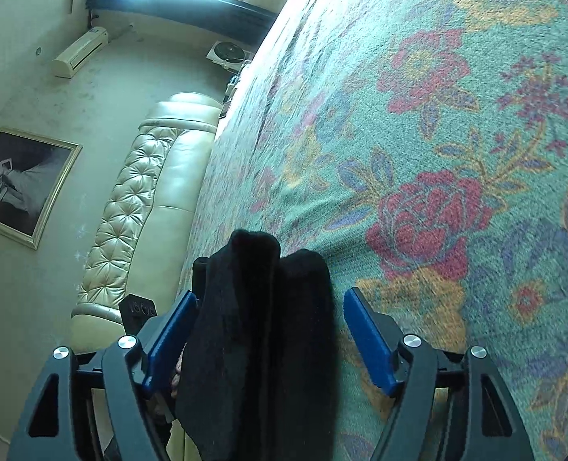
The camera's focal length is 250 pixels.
(1) i need the depth for the spot at pixel <67, 190>
(in centimeters) Round it.
Solution: 129
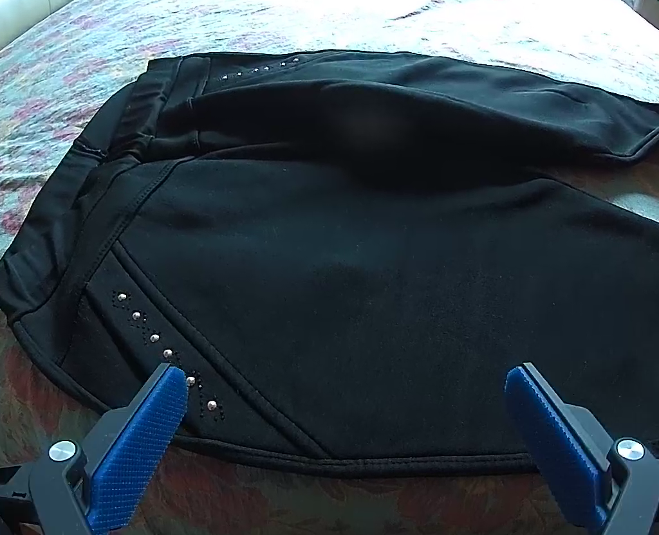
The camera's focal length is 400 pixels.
(2) i need the depth for the spot at pixel <207, 260>
(in centimeters) Round it.
Solution: 22
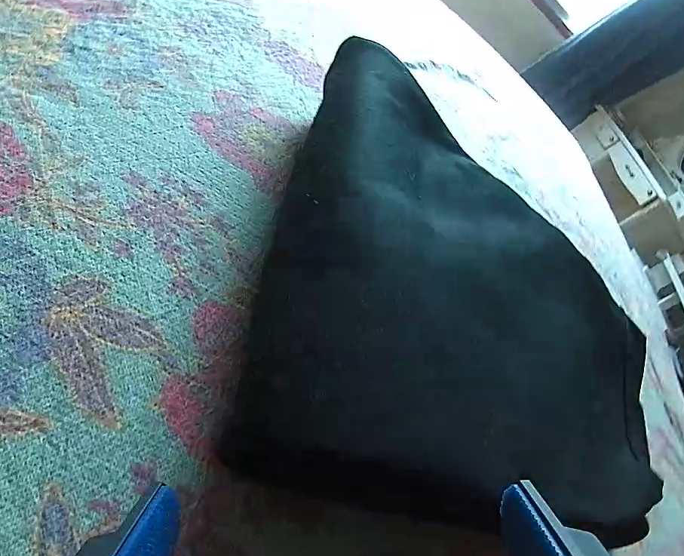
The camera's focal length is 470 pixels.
(3) i need the depth for the spot at pixel <87, 516>
(in centimeters) Round it.
Solution: 9
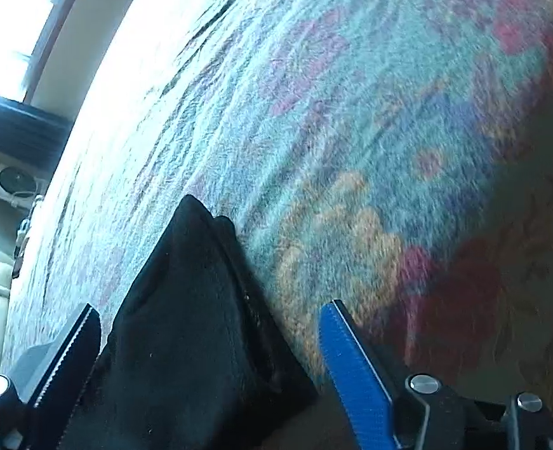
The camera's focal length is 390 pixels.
(4) i need the depth for the spot at pixel <430, 388>
(in centimeters) Round it.
Solution: 8
